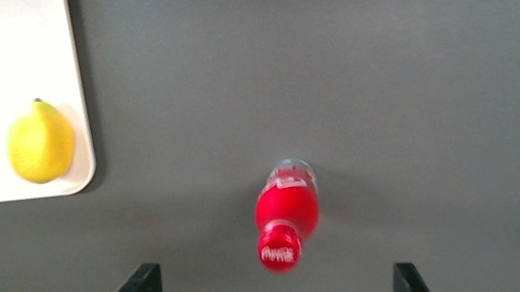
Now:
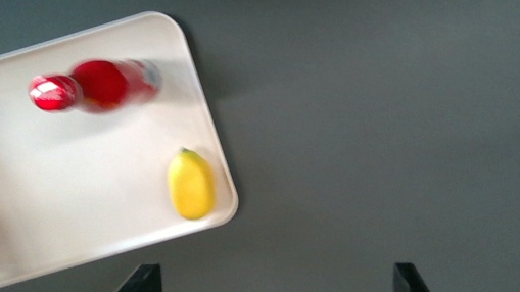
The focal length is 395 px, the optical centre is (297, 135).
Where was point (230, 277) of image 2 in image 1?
[76, 260]
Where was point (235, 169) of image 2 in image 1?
[98, 135]
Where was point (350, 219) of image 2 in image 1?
[223, 216]
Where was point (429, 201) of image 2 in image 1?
[320, 213]
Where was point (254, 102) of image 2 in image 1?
[130, 60]
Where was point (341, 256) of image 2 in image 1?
[207, 260]
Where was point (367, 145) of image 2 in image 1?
[253, 132]
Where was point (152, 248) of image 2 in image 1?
out of view
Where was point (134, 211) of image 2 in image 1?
out of view
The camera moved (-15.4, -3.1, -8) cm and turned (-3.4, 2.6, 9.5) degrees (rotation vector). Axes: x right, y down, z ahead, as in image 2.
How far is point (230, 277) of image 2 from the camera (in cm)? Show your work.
Match in image 1: (76, 260)
Lens distortion: small
Without the rotation = (76, 260) rotated by (3.4, -2.6, -9.5) degrees = (79, 274)
Shift in x = 79 − 230 = -151 px
Pixels from centre = 79 − 297 = -218 px
Depth = (focal length × move right − pixels from centre × move ahead) / shift = (395 × (-15.4) − (-218) × (-8)) / (-151) = (-6083 − 1744) / (-151) = -7827 / (-151) = 51.8 cm
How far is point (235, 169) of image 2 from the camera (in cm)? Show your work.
Match in image 1: (98, 135)
Lens distortion: small
Without the rotation = (98, 135) rotated by (3.4, -2.6, -9.5) degrees = (76, 147)
Shift in x = 76 − 235 = -159 px
Pixels from centre = 76 − 297 = -221 px
Depth = (focal length × move right − pixels from centre × move ahead) / shift = (395 × (-15.4) − (-221) × (-8)) / (-159) = (-6083 − 1768) / (-159) = -7851 / (-159) = 49.4 cm
